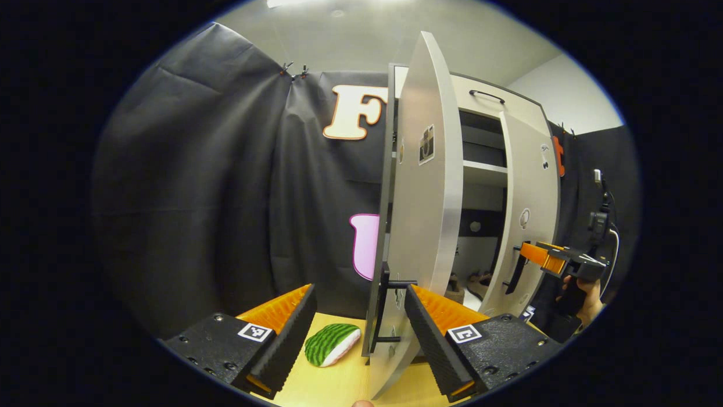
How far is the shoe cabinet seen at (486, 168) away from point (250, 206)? 0.802 m
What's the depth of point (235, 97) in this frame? 0.487 m
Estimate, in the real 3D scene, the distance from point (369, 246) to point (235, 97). 0.876 m
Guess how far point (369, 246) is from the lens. 0.703 m
